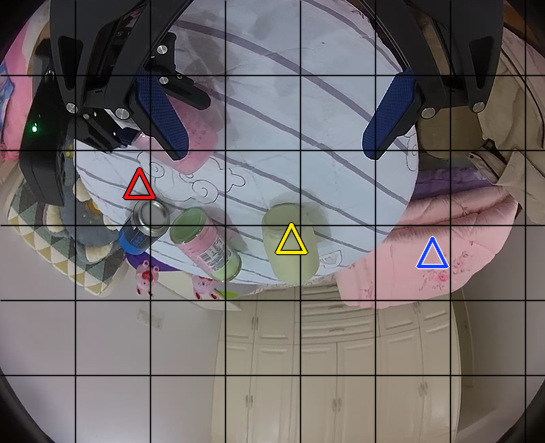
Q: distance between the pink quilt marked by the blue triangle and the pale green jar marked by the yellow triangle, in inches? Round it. Approx. 28 inches.
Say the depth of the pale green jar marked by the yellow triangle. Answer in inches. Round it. Approx. 10 inches.
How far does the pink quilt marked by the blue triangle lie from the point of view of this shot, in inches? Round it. Approx. 26 inches.
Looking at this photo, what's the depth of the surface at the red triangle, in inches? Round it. Approx. 10 inches.
